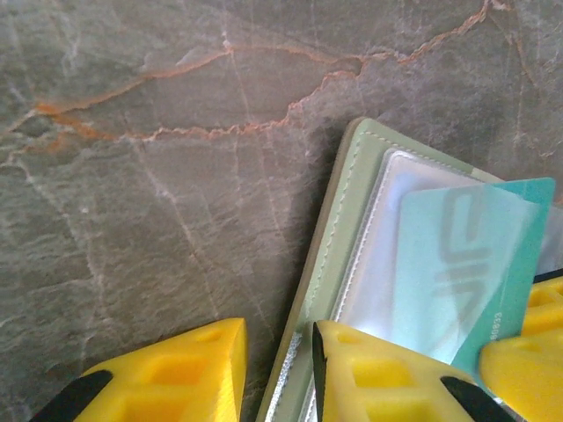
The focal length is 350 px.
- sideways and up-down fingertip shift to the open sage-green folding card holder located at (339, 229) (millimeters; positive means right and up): [15, 29]
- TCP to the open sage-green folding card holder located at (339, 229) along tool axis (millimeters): 9
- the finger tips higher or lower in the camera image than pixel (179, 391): higher
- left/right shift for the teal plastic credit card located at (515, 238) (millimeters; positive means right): 78
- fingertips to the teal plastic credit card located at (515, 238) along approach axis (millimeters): 32
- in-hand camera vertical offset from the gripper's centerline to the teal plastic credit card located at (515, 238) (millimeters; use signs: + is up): 14
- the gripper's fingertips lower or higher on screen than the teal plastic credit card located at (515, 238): lower
